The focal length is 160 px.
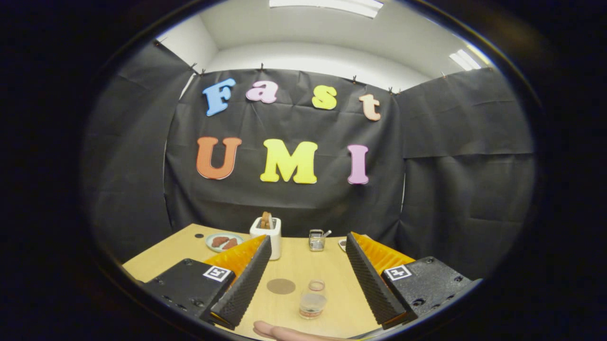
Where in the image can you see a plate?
(224, 242)

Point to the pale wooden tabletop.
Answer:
(180, 246)

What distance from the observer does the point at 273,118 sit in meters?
0.950

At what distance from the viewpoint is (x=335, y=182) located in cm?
96.9

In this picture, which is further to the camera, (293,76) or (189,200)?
(293,76)

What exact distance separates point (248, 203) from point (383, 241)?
1.094 m

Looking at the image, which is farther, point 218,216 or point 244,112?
point 244,112

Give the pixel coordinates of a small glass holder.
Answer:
(317, 239)

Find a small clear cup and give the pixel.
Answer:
(312,303)

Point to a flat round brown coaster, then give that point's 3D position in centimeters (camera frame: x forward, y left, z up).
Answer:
(280, 286), at (36.8, 8.5, -40.3)

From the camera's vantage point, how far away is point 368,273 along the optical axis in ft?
0.254

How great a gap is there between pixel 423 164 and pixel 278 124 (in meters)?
1.094

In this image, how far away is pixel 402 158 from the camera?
1.088 metres

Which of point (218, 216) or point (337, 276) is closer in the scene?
point (337, 276)

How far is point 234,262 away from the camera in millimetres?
85

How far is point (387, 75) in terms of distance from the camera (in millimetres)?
1157

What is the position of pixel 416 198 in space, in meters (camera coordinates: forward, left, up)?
(0.967, -0.827, -0.198)

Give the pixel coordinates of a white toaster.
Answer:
(272,233)

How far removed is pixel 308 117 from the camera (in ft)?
3.278

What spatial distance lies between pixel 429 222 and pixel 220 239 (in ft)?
4.339

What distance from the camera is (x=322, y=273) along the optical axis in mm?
459

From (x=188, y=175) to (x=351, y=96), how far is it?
4.546 ft

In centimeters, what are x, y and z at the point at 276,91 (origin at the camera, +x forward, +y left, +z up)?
(96.8, 22.7, 71.1)
